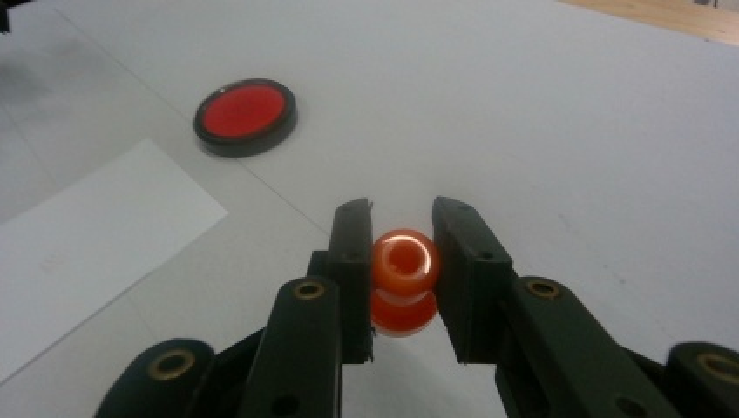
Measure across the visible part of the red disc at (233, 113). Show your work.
Physical span ≈ 5.4 cm
Edge pixels: (205, 124), (282, 96)
Apparent span = √((282 − 205)² + (124 − 96)²) = 82 px
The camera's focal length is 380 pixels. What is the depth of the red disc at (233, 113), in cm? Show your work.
Depth = focal length × physical span / apparent span = 380 × 5.4 / 82 = 25.0 cm
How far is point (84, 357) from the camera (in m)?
0.170
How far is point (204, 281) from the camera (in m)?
0.188
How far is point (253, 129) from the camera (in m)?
0.239
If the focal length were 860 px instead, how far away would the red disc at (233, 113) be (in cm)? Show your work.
Depth = focal length × physical span / apparent span = 860 × 5.4 / 82 = 56.6 cm
